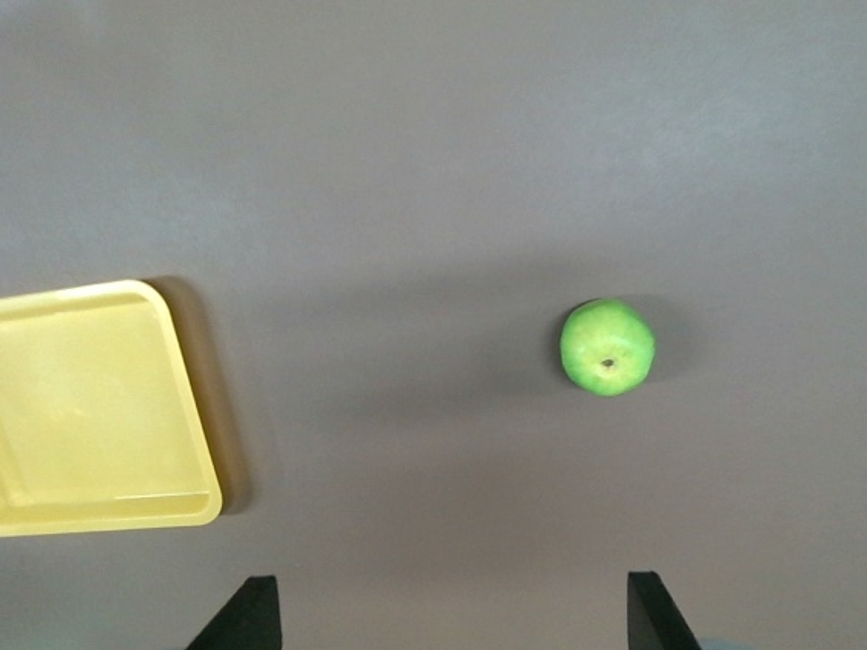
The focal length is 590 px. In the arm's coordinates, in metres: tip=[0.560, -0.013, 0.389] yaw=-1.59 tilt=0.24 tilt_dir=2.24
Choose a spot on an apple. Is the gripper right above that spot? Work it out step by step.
Apple: pixel (606, 340)
Spot straight below the gripper: (555, 322)
Gap right in the picture ≈ 0.045 m
Gap up in the picture ≈ -0.001 m
Picture right, in the arm's axes = (cos(yaw), sin(yaw)) = (cos(-1.59), sin(-1.59)) = (-0.019, -1.000)
Picture up, in the arm's axes = (-sin(yaw), cos(yaw)) = (1.000, -0.019)
Move = gap right × picture right + gap up × picture up = 0.045 × (-0.019, -1.000) + (-0.001) × (1.000, -0.019) = (-0.002, -0.045) m
New position = tip + move = (0.560, -0.013) + (-0.002, -0.045) = (0.558, -0.058) m
Distance to move = √((-0.002)² + (-0.045)²) = 0.045 m
Lined up (within 0.02 m)? 0.045 ≥ 0.02, so no
